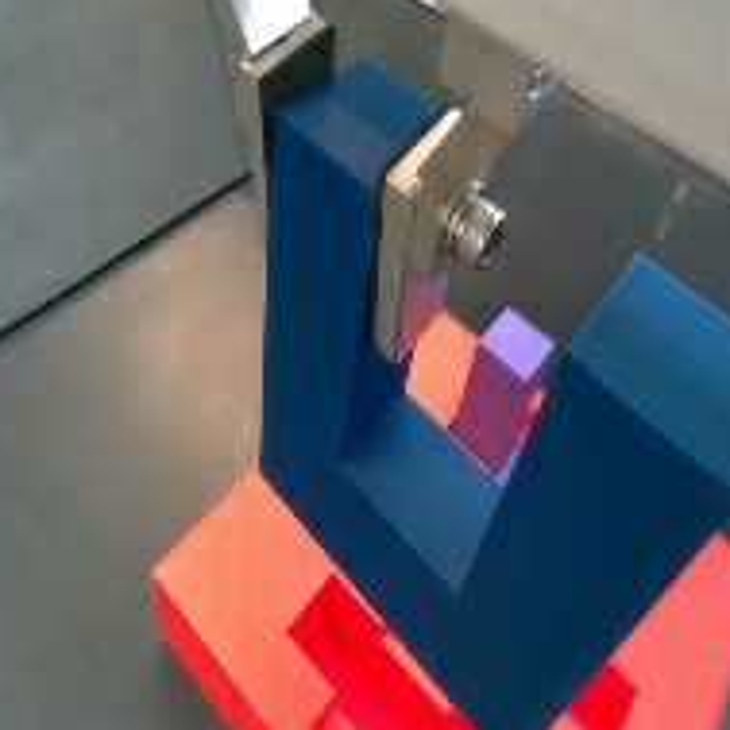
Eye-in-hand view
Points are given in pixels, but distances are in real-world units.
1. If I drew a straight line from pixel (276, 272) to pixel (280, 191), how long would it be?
~17 mm
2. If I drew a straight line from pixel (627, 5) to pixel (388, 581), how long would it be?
~120 mm
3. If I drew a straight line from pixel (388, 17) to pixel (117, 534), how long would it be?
~348 mm
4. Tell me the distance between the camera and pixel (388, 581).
~161 mm
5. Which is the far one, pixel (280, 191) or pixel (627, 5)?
pixel (280, 191)
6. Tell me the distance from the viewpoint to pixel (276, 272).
~146 mm
